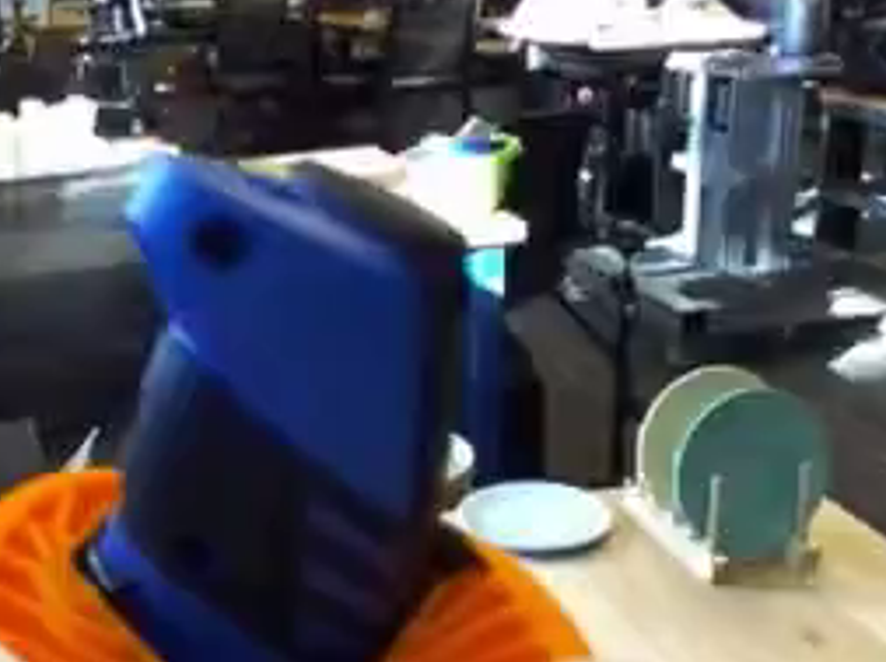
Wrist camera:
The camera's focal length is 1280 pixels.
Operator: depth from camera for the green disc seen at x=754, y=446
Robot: 86.4 centimetres, roughly.
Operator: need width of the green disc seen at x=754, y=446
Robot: Looks like 10.9 centimetres.
